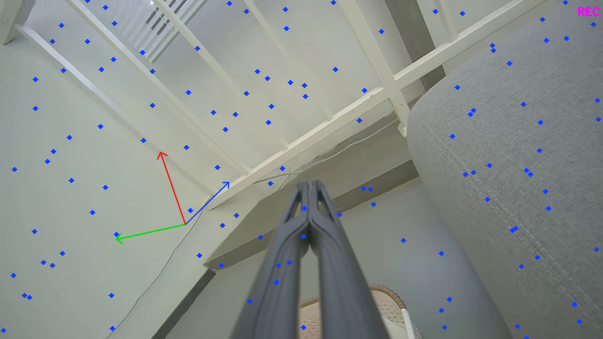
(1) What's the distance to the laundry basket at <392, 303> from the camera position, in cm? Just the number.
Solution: 38.8
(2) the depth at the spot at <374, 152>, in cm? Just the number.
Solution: 81.3
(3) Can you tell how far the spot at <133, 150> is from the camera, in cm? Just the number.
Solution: 85.7
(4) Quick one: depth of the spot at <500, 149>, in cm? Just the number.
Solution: 22.6
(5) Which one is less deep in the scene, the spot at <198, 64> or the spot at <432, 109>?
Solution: spot at <432, 109>
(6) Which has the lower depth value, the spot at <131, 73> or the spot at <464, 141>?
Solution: spot at <464, 141>
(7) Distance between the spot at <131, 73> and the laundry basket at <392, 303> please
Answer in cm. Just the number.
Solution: 108.8
